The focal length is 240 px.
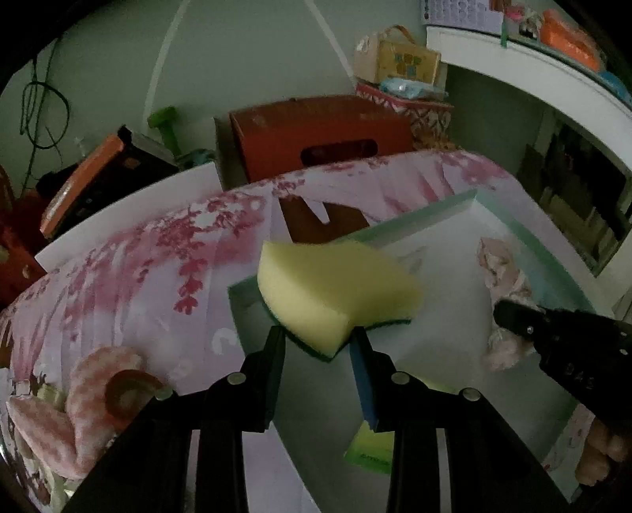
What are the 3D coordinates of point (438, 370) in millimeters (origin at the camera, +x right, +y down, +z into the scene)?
(86, 70, 145)

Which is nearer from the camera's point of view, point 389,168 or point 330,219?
point 330,219

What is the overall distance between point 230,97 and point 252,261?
481 mm

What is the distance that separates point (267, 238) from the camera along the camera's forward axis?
23.4 cm

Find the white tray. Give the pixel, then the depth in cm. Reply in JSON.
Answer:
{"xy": [427, 221], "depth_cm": 22.2}

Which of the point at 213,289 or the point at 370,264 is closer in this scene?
the point at 370,264

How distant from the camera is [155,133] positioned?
0.411 m

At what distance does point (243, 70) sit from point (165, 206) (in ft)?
1.299

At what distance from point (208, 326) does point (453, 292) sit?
20.4cm

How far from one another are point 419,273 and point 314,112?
0.372m

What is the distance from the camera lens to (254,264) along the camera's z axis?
21.4 cm

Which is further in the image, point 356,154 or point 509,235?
point 356,154

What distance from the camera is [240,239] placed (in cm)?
23.5

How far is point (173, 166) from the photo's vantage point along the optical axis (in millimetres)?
362

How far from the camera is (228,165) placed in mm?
433

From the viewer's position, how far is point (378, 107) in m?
0.429

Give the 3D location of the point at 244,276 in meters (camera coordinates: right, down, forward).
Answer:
(-0.062, 0.004, 0.207)

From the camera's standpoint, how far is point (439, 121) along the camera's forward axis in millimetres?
460

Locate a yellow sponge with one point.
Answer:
(335, 292)
